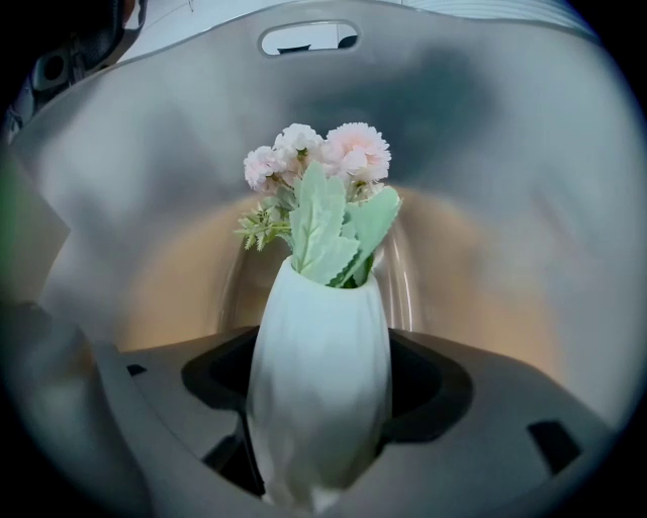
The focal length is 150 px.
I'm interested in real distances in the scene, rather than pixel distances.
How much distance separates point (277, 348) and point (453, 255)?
0.247m

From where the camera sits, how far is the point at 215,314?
171 mm

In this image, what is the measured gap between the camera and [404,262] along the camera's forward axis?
212 mm

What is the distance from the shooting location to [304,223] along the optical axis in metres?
0.069

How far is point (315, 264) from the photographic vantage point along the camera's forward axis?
0.066 meters

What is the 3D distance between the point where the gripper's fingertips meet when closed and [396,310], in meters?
0.134

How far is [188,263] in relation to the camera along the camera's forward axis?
0.600ft

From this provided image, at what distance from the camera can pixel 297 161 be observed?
9.6 cm

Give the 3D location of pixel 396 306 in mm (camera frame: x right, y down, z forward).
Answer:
(98, 70, 190)

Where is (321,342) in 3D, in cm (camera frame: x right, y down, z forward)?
(-0.1, 3.5, 5.6)

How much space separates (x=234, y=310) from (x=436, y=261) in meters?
0.291

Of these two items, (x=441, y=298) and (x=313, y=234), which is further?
(x=441, y=298)

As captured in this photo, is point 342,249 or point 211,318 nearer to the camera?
point 342,249

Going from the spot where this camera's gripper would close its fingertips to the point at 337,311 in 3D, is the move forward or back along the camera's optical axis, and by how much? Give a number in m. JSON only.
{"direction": "back", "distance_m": 0.049}

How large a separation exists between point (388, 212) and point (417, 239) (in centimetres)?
19.6

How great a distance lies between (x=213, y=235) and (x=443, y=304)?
35.5 cm

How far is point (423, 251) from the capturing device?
0.208 meters

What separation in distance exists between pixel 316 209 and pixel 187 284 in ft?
0.735

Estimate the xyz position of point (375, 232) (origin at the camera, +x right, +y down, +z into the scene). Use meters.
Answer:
(0.022, -0.010, 0.063)

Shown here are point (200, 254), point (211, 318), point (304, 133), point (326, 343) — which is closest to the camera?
point (326, 343)

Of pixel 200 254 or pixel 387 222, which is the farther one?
pixel 200 254

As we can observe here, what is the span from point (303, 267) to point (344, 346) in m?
0.038

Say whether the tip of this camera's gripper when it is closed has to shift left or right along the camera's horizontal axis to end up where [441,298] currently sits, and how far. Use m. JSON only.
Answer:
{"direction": "right", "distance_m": 0.168}

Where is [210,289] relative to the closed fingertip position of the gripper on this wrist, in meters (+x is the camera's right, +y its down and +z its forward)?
(-0.150, -0.005, 0.074)

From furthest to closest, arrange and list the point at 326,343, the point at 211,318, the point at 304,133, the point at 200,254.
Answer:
the point at 200,254 → the point at 211,318 → the point at 304,133 → the point at 326,343

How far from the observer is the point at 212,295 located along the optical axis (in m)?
0.178

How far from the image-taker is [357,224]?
2.60 inches
